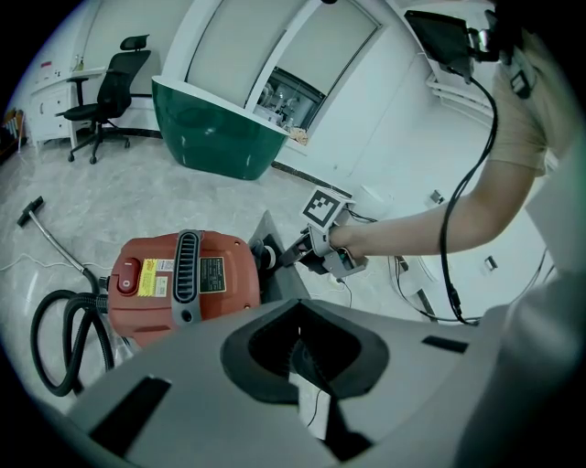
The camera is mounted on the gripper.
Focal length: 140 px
Quick one: depth of the green counter seen at column 220, row 133? 79.2 cm
Between the vacuum seen at column 182, row 273 and pixel column 423, row 207, what's closest to the camera? The vacuum seen at column 182, row 273
Which is nearest the camera out of pixel column 409, row 152 and pixel column 227, row 267? Pixel column 227, row 267
Compute the depth of pixel column 244, row 262 in camera coordinates. 23.1 cm
dist the vacuum seen at column 182, row 273 to the green counter seen at column 220, row 133? 107.4 cm
Compute the depth of pixel column 318, row 157 in camera coordinates. 182.3 cm
Which of pixel column 203, row 154 or pixel column 366, row 185 is the shorter distance from the camera? Pixel column 203, row 154
